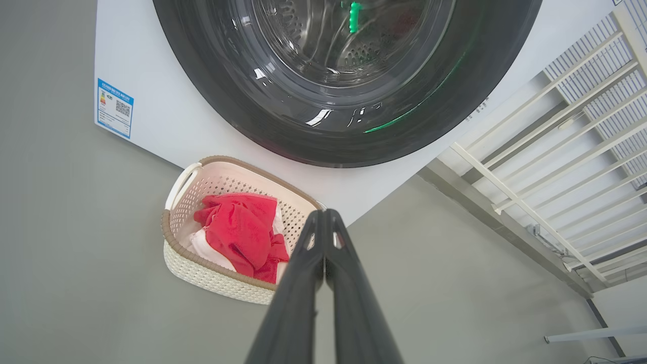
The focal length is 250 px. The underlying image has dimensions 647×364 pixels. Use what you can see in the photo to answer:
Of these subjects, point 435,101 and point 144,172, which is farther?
point 144,172

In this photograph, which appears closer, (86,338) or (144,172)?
(86,338)

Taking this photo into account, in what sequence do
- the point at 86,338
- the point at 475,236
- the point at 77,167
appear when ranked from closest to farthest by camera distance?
the point at 86,338
the point at 77,167
the point at 475,236

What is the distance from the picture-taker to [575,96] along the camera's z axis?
112.8 centimetres

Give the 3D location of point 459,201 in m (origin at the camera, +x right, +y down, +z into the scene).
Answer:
(0.813, 0.153, 1.472)

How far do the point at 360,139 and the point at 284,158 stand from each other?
16.3cm

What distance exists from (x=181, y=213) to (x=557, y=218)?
2.21 metres

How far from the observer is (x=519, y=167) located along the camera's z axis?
56.89 inches

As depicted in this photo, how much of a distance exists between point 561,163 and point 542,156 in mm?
149

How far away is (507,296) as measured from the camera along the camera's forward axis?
1077 mm

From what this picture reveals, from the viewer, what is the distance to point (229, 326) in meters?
0.42

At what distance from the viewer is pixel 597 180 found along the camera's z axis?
1.40 meters

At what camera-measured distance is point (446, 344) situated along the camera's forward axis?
26.99 inches

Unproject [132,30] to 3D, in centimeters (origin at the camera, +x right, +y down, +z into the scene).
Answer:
(-29.1, -22.2, 35.7)

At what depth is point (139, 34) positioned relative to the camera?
1.180ft

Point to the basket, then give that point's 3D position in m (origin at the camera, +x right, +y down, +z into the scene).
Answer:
[174, 253], at (-0.207, 0.106, 0.335)

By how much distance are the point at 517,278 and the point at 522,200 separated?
0.56 meters

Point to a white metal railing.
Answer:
(553, 150)

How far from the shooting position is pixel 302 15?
1.231 feet
